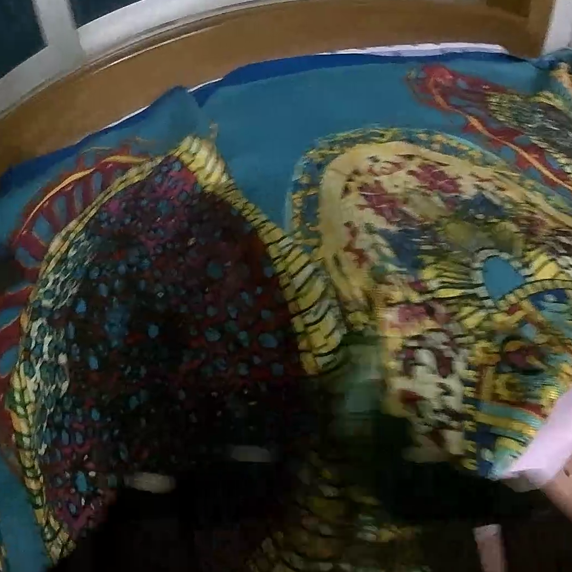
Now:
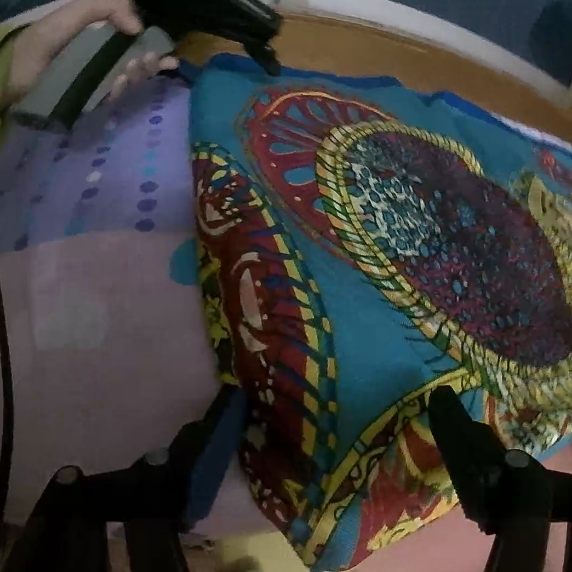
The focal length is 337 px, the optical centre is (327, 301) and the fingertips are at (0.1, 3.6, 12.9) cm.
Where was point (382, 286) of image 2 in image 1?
[35, 504]
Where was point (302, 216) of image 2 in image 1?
out of view
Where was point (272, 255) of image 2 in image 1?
out of view
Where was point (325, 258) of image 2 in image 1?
[7, 474]
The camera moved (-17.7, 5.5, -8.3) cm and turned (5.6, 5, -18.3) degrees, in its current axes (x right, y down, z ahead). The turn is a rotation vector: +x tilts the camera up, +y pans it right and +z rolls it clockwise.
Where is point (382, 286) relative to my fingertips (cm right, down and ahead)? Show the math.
Same point in image 1: (35, 504)
Lens distortion: too large to triangulate
Depth by eye ≈ 16.1 cm
Right of the camera = (x - centre x) · depth / focal length = (382 - 327) · 16.1 / 337 = 2.6 cm
Down from the camera = (y - centre y) · depth / focal length = (286 - 301) · 16.1 / 337 = -0.7 cm
Offset = (right, down, depth) - fingertips = (2.6, -0.7, 16.1) - (0.1, 3.6, 12.9) = (2.5, -4.3, 3.2) cm
Would the fingertips close on that exact spot? no
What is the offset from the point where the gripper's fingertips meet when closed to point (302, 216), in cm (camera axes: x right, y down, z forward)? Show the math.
Same point in image 1: out of view, so can't triangulate
Depth by eye ≈ 17.5 cm
Right of the camera = (x - centre x) · depth / focal length = (302 - 327) · 17.5 / 337 = -1.3 cm
Down from the camera = (y - centre y) · depth / focal length = (216 - 301) · 17.5 / 337 = -4.4 cm
Offset = (right, down, depth) - fingertips = (-1.3, -4.4, 17.5) - (0.1, 3.6, 12.9) = (-1.4, -8.0, 4.6) cm
Would the fingertips close on that exact spot? no
